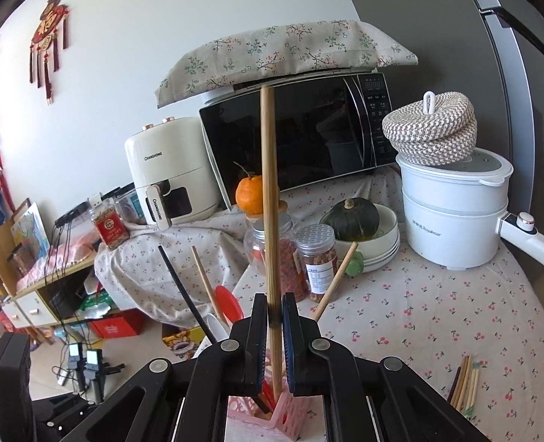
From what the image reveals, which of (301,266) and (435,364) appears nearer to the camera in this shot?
(435,364)

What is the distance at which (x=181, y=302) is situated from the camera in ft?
2.02

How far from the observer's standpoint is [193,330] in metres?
0.61

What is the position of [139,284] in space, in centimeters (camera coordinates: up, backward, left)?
(-18.1, -58.9, 39.2)

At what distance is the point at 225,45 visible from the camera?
0.38 metres

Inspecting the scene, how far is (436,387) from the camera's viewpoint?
0.17 meters

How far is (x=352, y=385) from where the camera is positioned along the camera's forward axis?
0.05 m

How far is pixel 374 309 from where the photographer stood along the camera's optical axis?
312mm

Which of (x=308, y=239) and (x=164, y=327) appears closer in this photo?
(x=308, y=239)

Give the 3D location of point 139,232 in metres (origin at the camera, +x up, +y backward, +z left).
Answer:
(-0.028, -0.615, 0.395)

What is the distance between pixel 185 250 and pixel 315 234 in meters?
0.37

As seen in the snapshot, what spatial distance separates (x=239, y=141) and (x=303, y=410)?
0.49 m

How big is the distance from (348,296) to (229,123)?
1.355ft

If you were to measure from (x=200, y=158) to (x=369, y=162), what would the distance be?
1.427ft

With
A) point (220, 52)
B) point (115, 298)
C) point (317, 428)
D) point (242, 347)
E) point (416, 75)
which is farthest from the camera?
point (115, 298)

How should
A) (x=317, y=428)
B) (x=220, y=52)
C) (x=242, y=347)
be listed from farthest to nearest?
(x=220, y=52), (x=317, y=428), (x=242, y=347)

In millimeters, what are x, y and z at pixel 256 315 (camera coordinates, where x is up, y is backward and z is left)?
(-41, -95, 7)

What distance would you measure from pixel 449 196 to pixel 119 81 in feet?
3.50

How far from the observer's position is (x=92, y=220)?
21.84 inches

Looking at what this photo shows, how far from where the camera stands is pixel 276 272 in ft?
0.36

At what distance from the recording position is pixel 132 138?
1.695ft

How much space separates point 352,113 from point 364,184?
195 mm

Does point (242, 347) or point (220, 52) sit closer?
point (242, 347)
